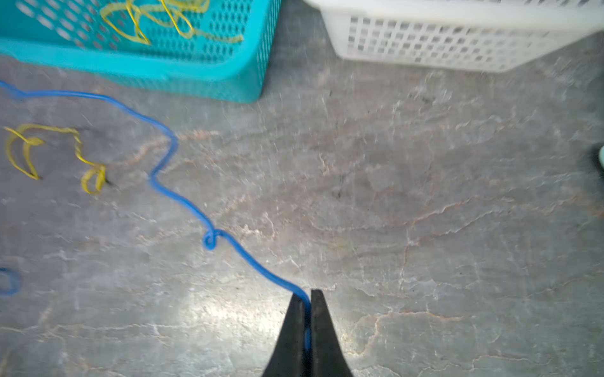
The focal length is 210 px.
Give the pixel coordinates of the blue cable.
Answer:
(181, 199)

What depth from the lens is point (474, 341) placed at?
0.662ft

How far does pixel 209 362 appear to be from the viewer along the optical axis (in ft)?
0.74

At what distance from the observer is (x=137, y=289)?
0.24 meters

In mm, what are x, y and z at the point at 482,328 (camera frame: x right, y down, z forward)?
(170, 123, 202)

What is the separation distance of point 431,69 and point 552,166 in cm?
15.3

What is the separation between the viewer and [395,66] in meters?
0.24

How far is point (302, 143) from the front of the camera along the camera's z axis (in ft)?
0.80

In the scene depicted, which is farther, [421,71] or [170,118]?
[170,118]

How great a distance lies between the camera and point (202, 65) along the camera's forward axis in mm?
151

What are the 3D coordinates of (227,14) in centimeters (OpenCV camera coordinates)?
(-9.8, -21.5, 27.5)

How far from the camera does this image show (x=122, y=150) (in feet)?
0.89

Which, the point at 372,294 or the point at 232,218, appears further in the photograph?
the point at 232,218

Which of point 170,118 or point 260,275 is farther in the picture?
point 170,118

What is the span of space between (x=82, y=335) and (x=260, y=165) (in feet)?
0.86

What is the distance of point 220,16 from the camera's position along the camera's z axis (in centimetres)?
27.8

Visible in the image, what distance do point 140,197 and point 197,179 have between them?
73mm

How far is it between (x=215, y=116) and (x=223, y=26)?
0.12 meters
